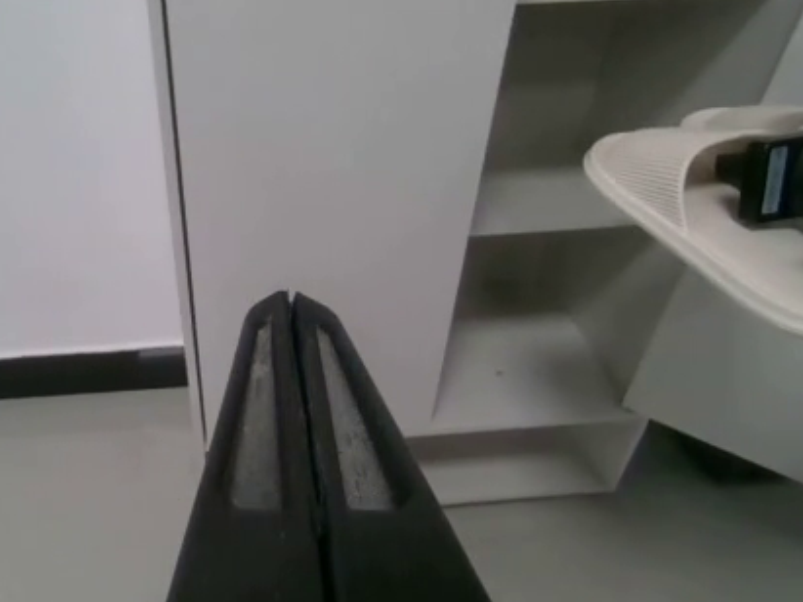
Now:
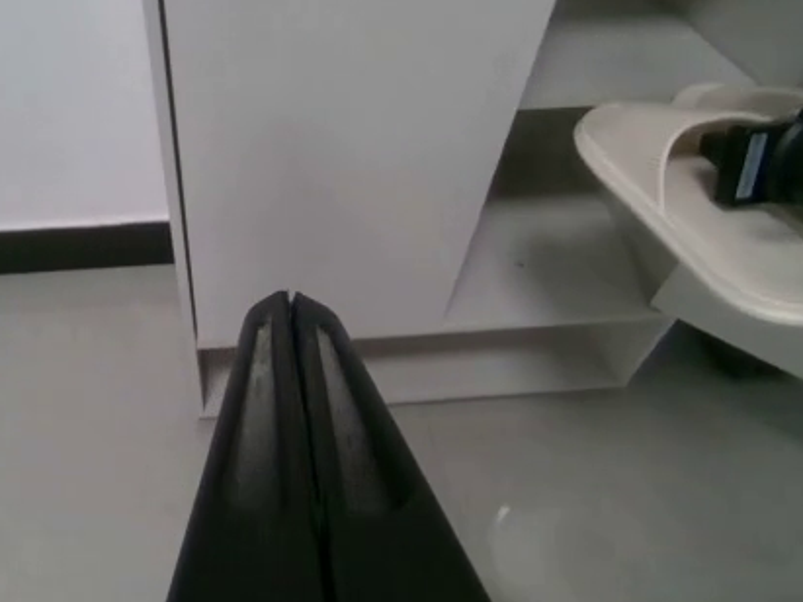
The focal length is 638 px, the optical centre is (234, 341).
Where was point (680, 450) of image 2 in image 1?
[676, 551]
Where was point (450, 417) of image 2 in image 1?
hidden
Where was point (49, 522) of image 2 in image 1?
out of view
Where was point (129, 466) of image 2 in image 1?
[141, 572]
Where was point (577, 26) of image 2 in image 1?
[521, 172]
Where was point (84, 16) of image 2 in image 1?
[113, 174]
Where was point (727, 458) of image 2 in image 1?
[724, 558]
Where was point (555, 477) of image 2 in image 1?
[556, 579]
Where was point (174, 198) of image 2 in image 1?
[186, 310]
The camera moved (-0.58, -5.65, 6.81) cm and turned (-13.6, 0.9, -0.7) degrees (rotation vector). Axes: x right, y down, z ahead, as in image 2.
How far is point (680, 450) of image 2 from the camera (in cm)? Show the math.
Same point in image 1: (676, 551)
Lens distortion: too large to triangulate
Depth by eye ~ 76.3 cm
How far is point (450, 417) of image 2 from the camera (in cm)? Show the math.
Same point in image 1: hidden, so can't triangulate
Depth by eye ~ 79.2 cm
